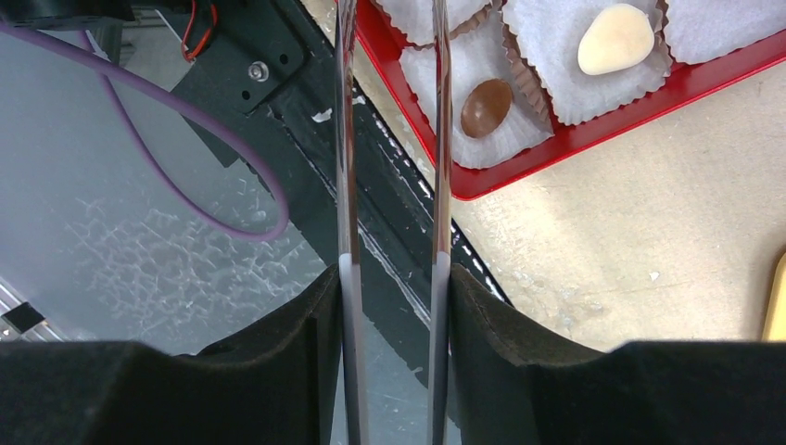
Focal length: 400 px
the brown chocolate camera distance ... 229 millimetres
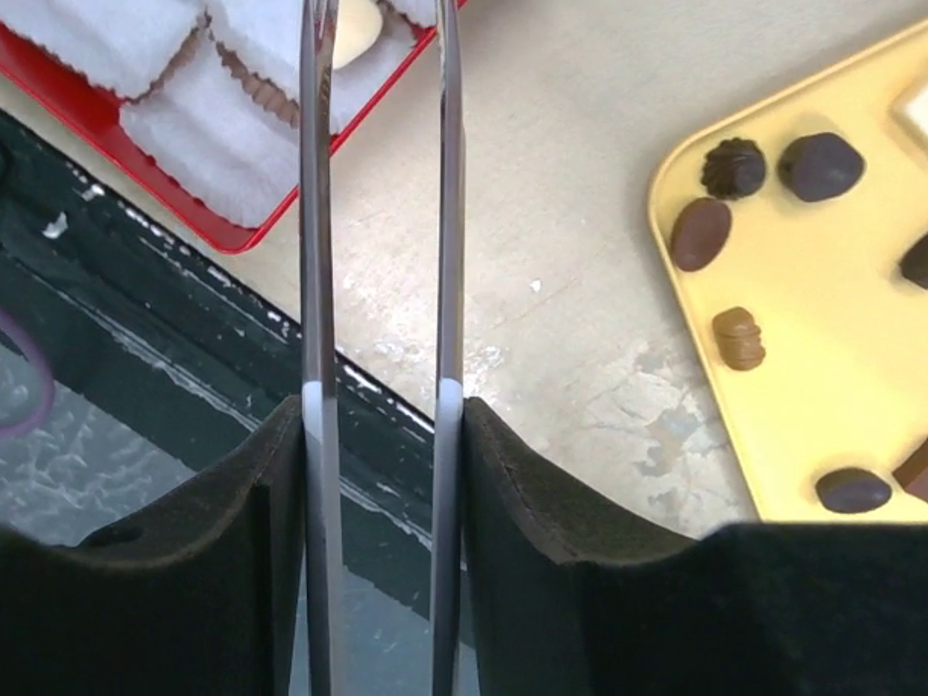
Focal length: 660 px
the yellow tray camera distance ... 341 millimetres
